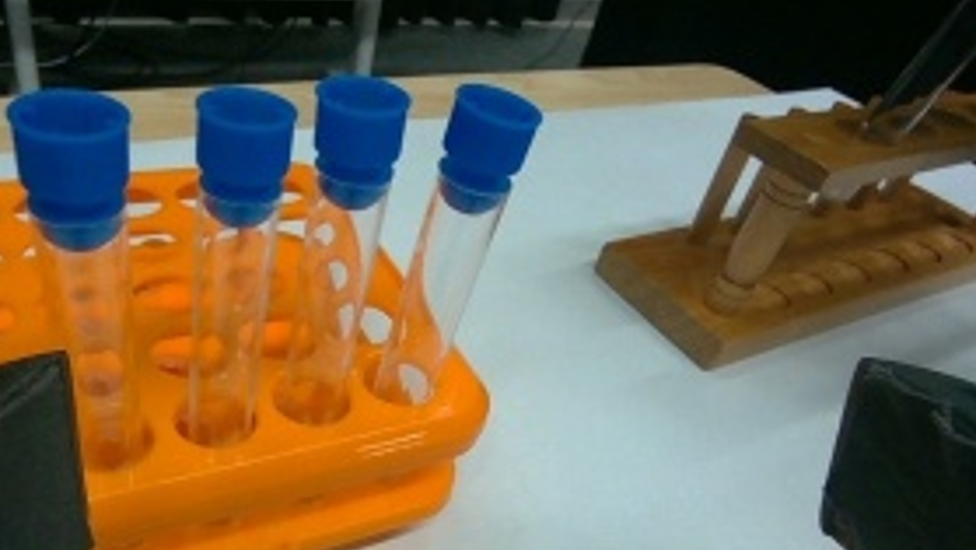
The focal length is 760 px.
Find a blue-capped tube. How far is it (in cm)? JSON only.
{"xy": [498, 117], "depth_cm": 13.3}
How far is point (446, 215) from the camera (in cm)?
14.7
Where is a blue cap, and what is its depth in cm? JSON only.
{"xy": [68, 124], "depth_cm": 10.9}
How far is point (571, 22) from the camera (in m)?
2.731
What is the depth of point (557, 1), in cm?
256.3
